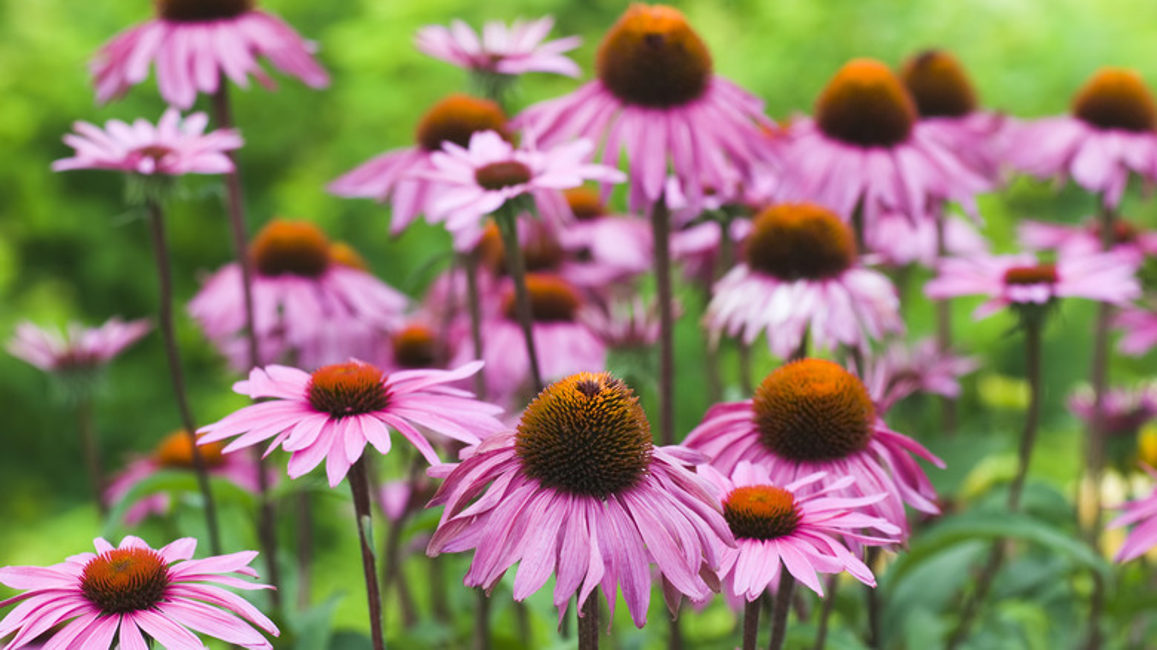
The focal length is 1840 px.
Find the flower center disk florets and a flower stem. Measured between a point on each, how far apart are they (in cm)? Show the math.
Flower center disk florets: at (585, 437), depth ≈ 46.2 cm
Flower stem: at (252, 346), depth ≈ 68.8 cm
Gap across the image ≈ 12.5 cm
Depth gap = 68.8 - 46.2 = 22.6 cm
Total distance = sqrt(gap across the image^2 + depth gap^2) = sqrt(12.5^2 + 22.6^2) = 25.8 cm
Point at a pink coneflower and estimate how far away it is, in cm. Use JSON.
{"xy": [582, 503], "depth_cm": 46.3}
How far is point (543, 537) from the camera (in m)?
0.454
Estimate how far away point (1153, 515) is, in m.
0.576
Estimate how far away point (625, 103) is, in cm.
67.4
